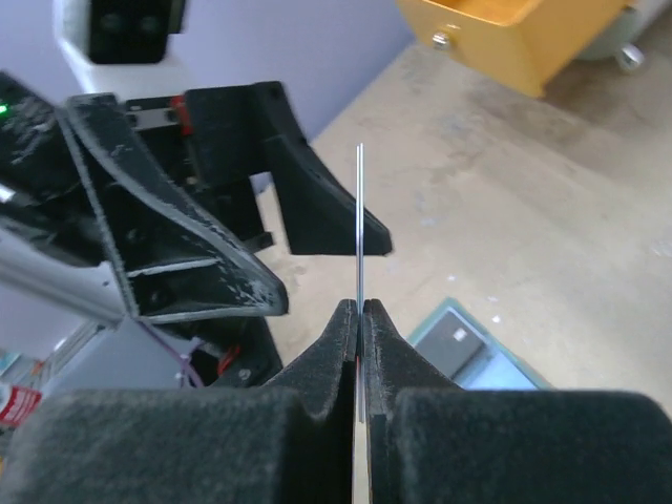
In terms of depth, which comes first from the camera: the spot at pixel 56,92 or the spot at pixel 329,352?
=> the spot at pixel 329,352
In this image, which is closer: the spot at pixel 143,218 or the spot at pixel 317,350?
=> the spot at pixel 317,350
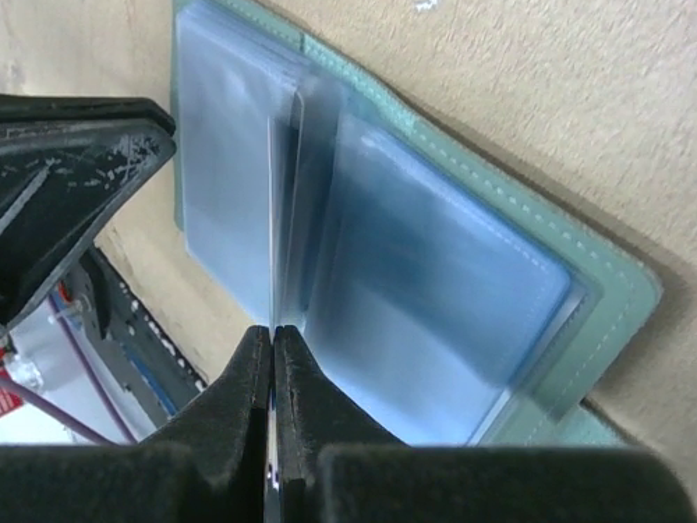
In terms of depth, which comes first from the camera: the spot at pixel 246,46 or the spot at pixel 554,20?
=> the spot at pixel 554,20
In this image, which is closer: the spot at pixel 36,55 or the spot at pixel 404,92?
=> the spot at pixel 404,92
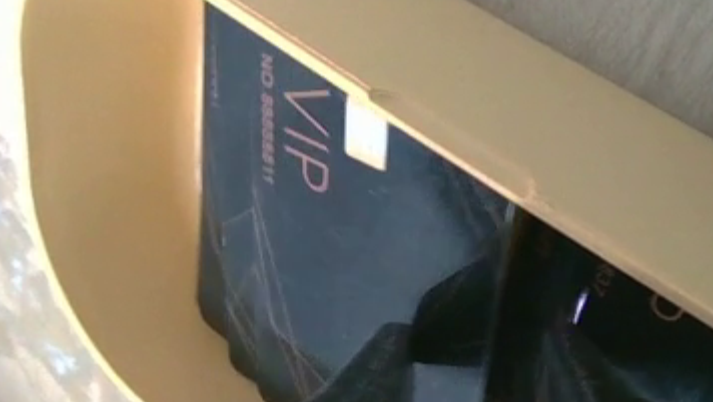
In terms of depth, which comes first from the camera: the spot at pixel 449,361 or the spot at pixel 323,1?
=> the spot at pixel 323,1
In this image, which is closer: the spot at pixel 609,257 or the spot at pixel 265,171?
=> the spot at pixel 609,257
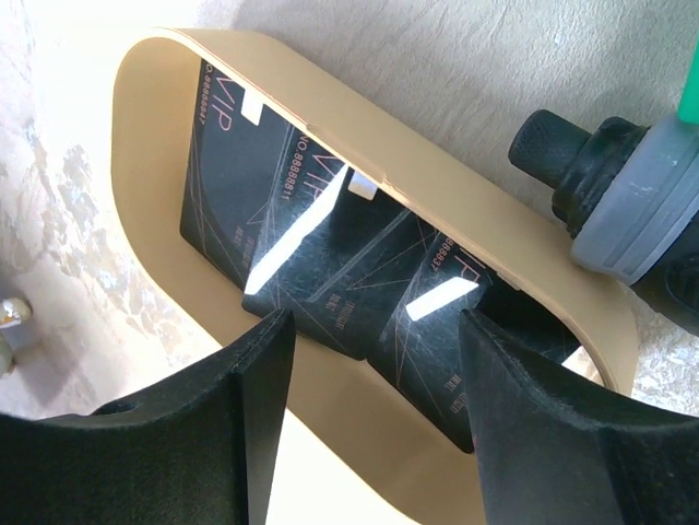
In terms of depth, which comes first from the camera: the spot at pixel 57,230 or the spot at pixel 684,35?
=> the spot at pixel 684,35
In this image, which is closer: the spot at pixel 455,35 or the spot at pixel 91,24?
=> the spot at pixel 455,35
